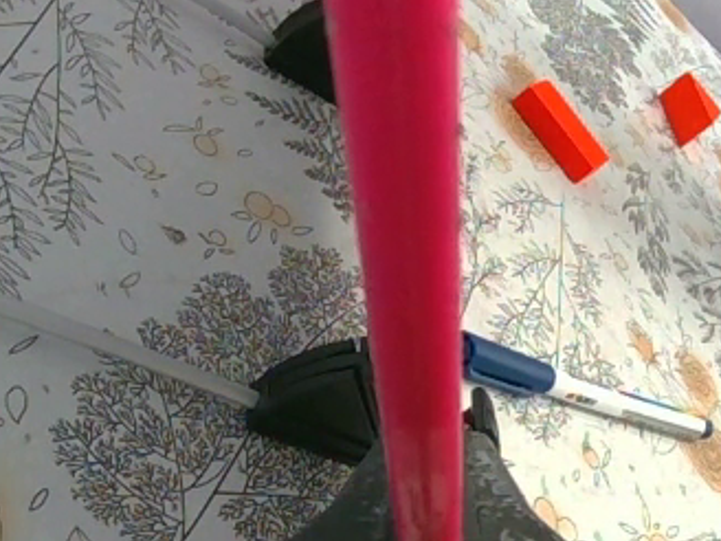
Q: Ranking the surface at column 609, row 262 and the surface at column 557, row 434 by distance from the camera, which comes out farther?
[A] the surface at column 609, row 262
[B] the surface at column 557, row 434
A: A
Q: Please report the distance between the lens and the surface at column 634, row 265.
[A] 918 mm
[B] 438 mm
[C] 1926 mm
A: B
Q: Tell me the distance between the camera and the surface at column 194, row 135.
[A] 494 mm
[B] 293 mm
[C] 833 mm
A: B
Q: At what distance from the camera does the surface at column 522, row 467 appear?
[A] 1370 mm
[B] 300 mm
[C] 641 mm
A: B
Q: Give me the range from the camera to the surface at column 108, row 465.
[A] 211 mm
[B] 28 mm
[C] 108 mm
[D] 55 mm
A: A
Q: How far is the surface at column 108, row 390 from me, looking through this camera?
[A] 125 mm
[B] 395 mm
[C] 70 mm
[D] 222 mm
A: D
